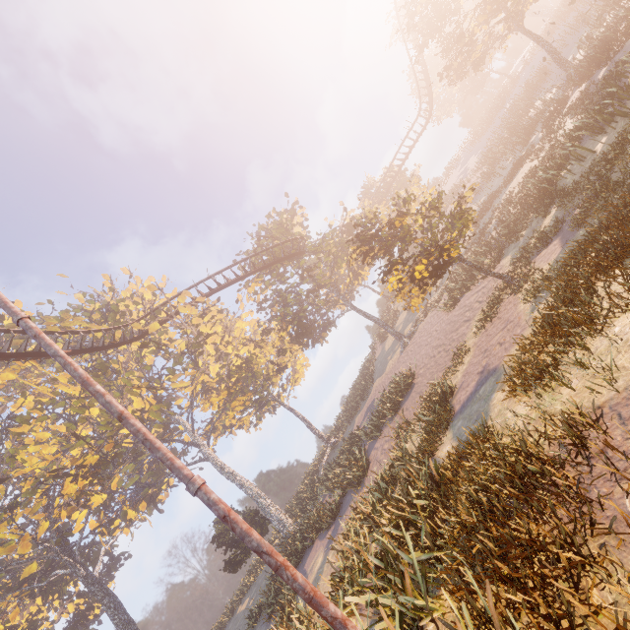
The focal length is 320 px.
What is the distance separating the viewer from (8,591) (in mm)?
27797

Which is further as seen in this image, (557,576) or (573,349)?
(573,349)

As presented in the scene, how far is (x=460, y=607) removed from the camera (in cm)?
421

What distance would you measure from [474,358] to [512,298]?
2.95 m

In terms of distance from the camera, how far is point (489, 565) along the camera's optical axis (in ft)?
15.2

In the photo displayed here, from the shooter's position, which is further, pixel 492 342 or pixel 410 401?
pixel 410 401

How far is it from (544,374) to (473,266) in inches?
345

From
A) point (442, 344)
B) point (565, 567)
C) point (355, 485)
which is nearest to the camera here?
point (565, 567)

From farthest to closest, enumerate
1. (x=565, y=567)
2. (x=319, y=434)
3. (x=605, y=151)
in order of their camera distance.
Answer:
(x=319, y=434), (x=605, y=151), (x=565, y=567)

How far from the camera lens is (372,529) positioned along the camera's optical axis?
38.0ft

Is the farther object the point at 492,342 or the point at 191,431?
the point at 191,431

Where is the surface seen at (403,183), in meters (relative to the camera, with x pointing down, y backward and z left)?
(-19.10, -45.78, -12.80)

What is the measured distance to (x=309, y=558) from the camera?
61.9ft

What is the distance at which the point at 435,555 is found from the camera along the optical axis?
5789mm

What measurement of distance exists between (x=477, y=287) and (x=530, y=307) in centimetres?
892

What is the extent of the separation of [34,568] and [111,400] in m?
31.8

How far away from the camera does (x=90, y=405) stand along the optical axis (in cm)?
2211

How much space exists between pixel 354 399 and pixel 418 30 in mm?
34806

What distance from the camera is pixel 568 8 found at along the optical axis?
35469mm

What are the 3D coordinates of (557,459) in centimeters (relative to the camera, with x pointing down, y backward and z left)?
(197, -431, -332)

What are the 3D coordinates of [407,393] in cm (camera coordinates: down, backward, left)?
(486, -1958, -572)

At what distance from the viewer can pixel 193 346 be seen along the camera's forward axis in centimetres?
2988

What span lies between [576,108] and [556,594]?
25153 mm
